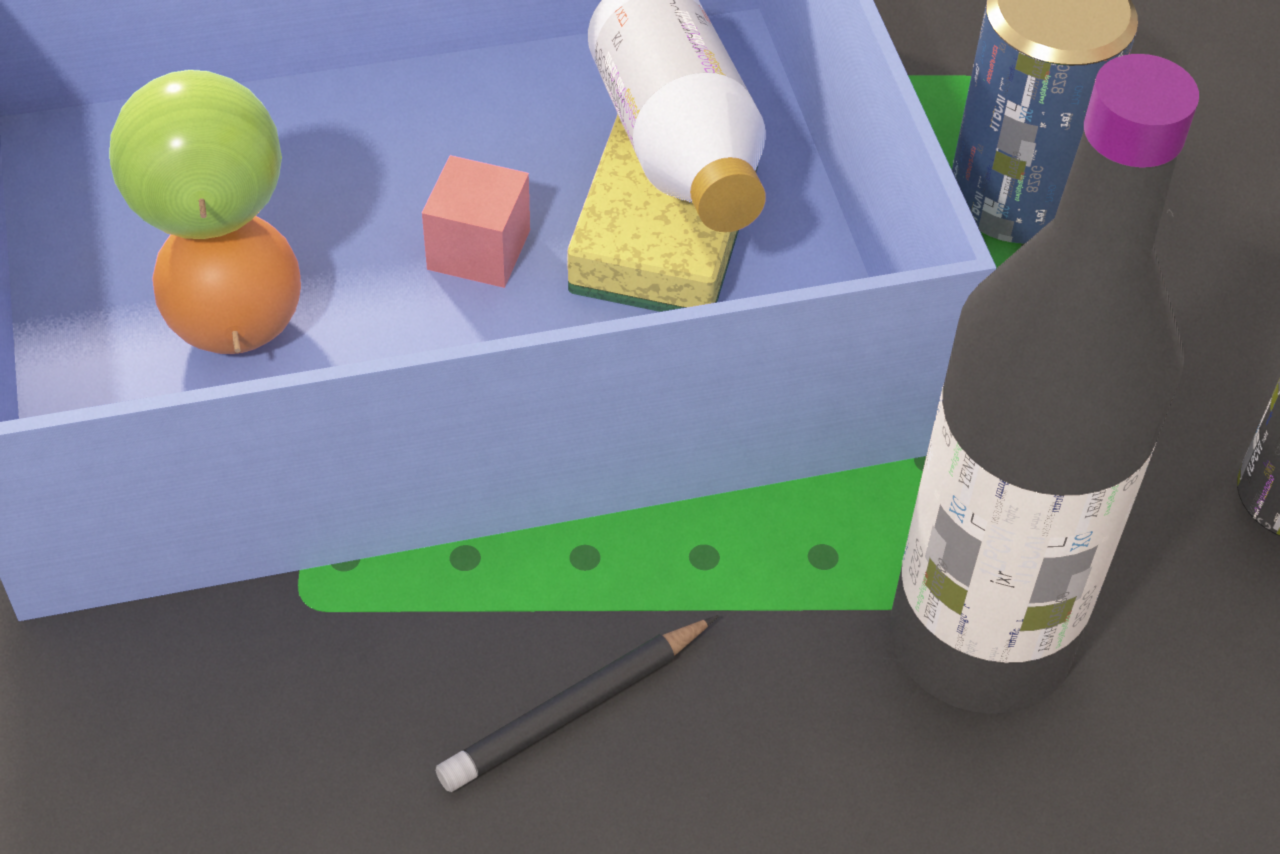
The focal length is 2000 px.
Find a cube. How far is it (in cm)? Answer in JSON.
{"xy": [476, 221], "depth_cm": 89.9}
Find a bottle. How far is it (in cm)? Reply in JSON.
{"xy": [1049, 415], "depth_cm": 65.1}
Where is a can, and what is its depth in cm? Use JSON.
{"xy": [1032, 106], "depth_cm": 88.0}
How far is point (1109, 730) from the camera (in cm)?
79.7
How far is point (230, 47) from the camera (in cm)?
98.5
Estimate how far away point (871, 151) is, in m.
0.897
